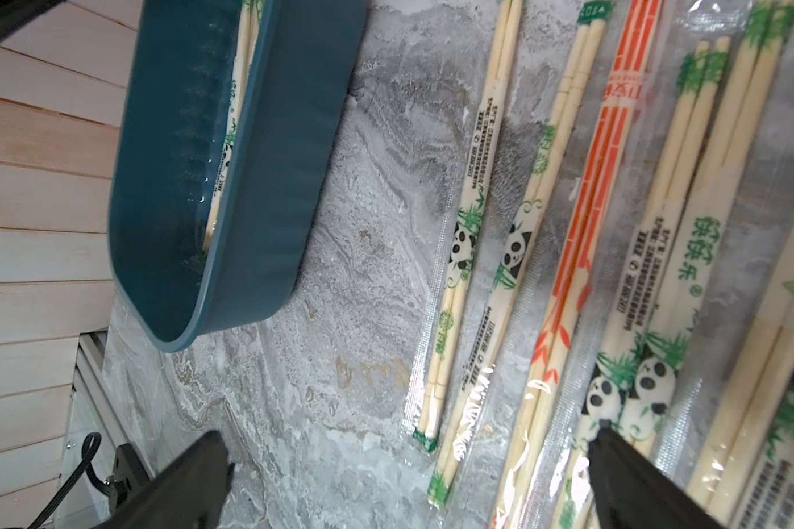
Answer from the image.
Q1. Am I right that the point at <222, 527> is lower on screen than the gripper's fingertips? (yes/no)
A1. Yes.

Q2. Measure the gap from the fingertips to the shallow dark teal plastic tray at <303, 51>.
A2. 6.6 in.

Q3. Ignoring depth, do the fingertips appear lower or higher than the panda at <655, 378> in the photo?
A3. Lower.

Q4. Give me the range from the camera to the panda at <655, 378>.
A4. 4.8 in.

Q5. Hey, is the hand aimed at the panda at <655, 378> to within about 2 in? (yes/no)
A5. No.

